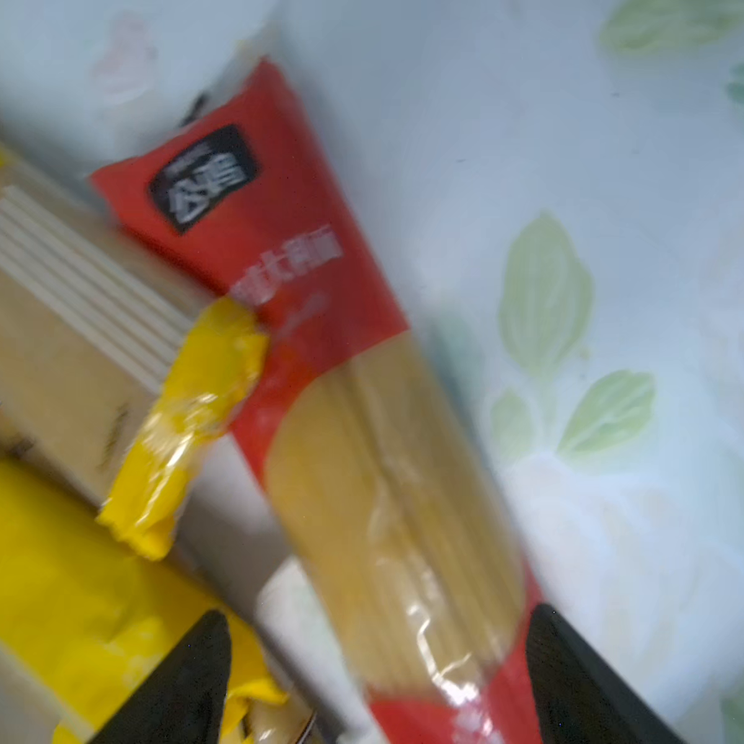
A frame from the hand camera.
- tool tip to the red floor pack seen at (379, 451): 52 mm.
